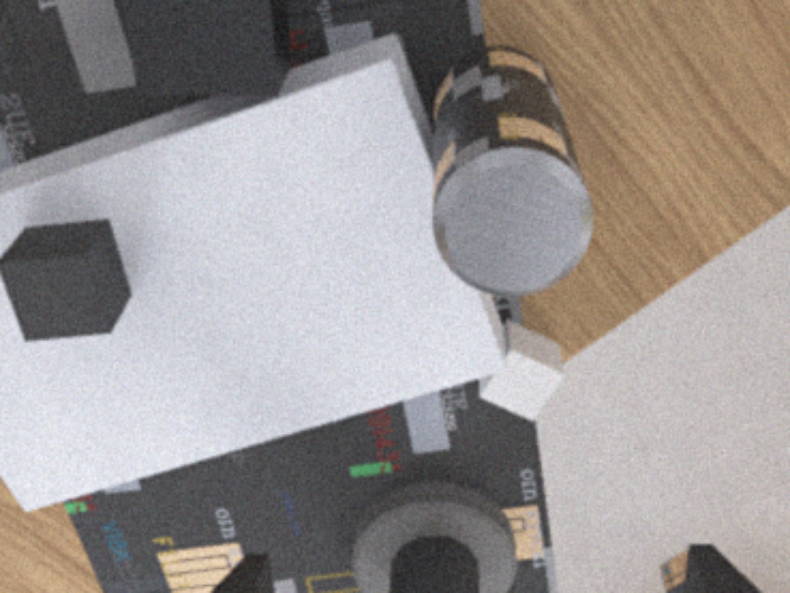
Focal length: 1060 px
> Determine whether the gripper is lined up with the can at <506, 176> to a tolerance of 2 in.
Yes.
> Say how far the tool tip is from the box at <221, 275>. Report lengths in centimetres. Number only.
32.4
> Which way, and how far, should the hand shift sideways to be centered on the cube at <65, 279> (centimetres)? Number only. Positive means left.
+15.8
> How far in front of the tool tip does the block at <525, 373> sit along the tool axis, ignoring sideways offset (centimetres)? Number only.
30.5
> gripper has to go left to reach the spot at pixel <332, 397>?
Yes.
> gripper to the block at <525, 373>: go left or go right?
right
